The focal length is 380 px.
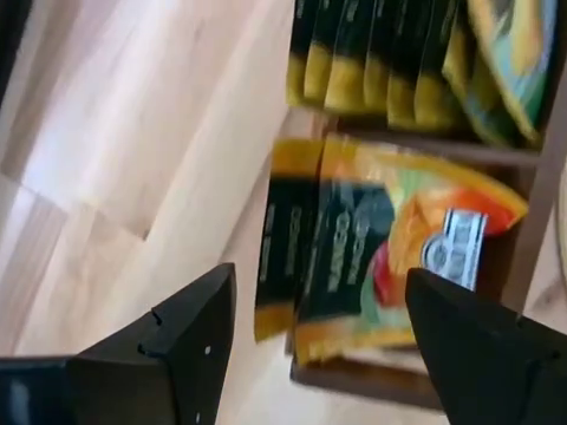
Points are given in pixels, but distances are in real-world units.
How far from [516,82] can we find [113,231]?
188 mm

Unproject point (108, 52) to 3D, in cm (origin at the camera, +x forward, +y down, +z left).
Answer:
(18.2, -7.6, 8.3)

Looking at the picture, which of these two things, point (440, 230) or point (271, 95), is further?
point (271, 95)

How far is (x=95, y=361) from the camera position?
0.135ft

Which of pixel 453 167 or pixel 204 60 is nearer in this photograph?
pixel 453 167

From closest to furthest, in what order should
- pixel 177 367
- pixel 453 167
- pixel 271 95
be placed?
pixel 177 367
pixel 453 167
pixel 271 95

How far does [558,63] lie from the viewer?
0.108 metres

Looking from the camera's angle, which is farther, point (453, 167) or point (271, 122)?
point (271, 122)

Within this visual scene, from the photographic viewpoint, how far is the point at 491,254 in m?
0.121

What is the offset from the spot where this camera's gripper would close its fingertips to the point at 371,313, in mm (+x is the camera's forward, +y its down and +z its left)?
(13, 12, -16)

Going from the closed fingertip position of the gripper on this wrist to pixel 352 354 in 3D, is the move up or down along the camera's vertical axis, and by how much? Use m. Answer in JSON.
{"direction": "down", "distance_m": 0.028}

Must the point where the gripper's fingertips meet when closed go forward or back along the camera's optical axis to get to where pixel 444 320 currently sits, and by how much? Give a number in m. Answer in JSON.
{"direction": "back", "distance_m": 0.026}

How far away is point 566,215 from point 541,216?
62 mm

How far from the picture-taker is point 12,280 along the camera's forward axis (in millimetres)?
221

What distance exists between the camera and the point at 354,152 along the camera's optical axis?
0.114m

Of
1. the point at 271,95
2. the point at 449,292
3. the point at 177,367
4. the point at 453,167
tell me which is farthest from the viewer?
the point at 271,95

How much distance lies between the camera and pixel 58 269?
0.213m

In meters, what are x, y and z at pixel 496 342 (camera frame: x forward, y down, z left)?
(0.066, 0.023, -0.038)

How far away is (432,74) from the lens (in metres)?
0.113

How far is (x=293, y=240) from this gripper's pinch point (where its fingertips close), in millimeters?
19

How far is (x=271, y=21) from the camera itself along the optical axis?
0.166 m

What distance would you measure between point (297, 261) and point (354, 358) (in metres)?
0.040

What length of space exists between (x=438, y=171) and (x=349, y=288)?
45 millimetres

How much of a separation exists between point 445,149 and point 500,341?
67mm

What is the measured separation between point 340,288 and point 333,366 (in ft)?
0.097

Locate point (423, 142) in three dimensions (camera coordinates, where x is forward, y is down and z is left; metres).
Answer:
(0.116, -0.021, -0.043)

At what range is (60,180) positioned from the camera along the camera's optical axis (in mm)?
200
